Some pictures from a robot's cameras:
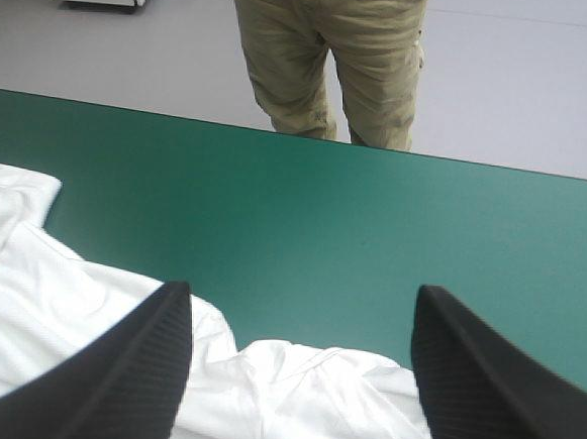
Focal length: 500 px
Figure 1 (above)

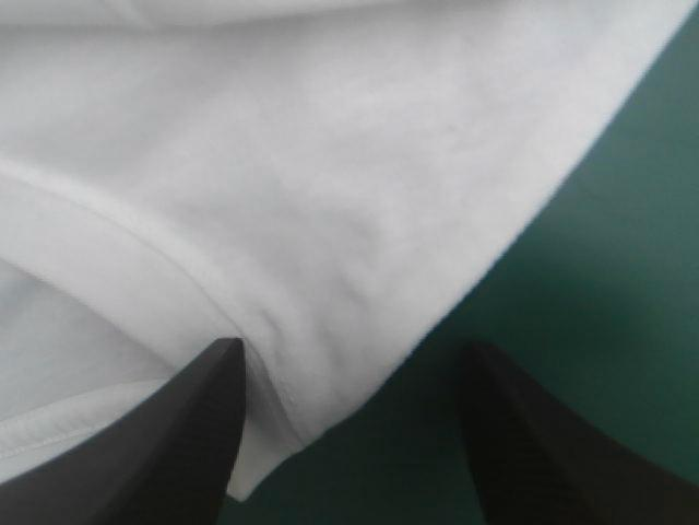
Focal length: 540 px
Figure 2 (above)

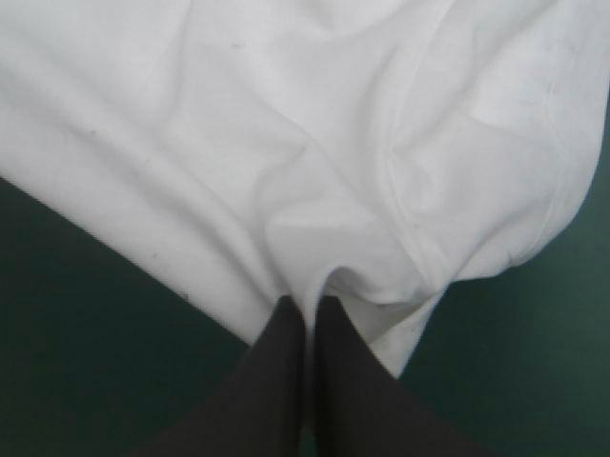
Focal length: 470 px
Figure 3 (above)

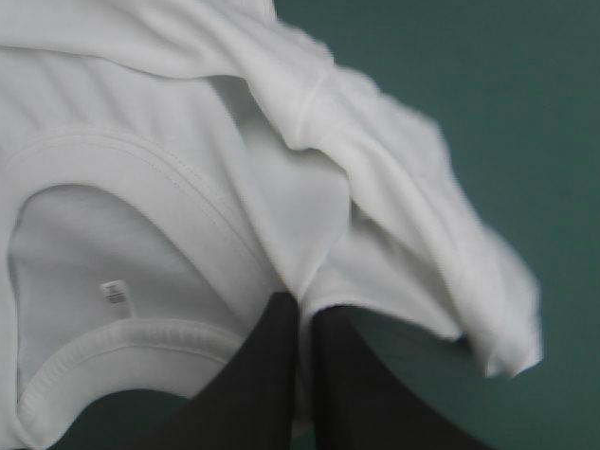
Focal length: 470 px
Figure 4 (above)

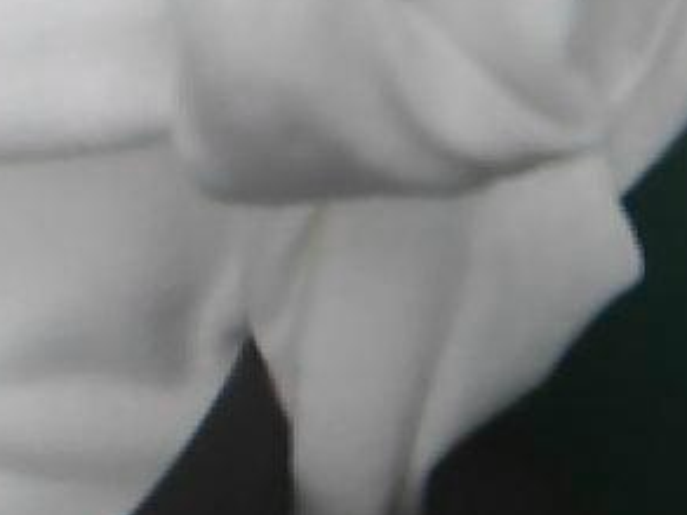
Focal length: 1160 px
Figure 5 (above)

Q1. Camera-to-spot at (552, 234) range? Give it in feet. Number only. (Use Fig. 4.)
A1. 0.8

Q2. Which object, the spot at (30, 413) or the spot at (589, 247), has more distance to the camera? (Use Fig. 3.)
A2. spot at (30, 413)

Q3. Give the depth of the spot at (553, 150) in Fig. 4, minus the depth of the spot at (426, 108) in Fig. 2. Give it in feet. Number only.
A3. 0.5

